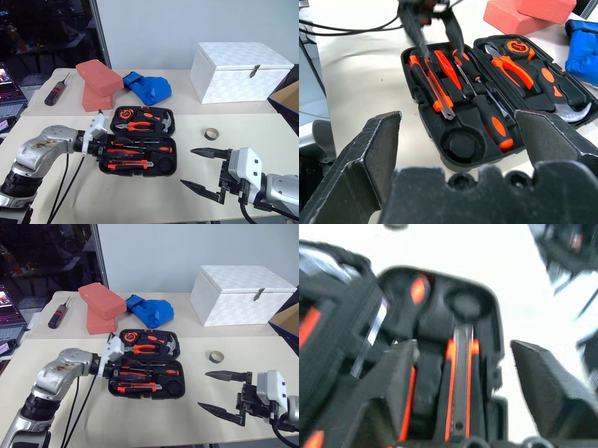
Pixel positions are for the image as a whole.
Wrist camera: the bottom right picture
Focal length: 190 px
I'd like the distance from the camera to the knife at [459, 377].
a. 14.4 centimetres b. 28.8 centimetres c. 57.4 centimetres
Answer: a. 14.4 centimetres
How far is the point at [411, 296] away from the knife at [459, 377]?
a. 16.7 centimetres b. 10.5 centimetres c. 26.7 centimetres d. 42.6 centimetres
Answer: b. 10.5 centimetres
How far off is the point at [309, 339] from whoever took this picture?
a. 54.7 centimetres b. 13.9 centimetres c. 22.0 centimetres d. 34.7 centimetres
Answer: b. 13.9 centimetres
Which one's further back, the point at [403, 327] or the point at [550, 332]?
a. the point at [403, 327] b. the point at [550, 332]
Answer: b. the point at [550, 332]
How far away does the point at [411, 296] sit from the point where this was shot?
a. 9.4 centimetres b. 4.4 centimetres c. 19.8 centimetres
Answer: c. 19.8 centimetres
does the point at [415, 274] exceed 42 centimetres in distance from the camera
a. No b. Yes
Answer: a. No
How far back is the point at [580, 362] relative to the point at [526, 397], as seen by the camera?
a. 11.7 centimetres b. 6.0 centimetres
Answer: a. 11.7 centimetres
